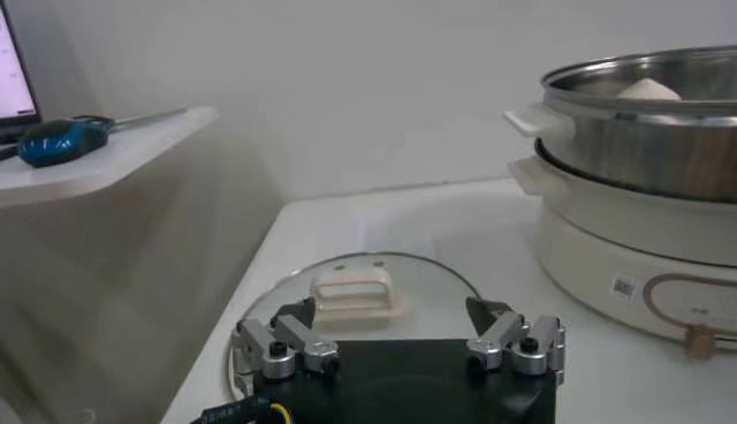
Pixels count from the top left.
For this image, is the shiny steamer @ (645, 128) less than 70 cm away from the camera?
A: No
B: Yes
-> B
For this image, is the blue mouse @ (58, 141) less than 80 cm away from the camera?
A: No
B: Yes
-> B
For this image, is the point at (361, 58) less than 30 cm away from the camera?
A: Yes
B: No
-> B
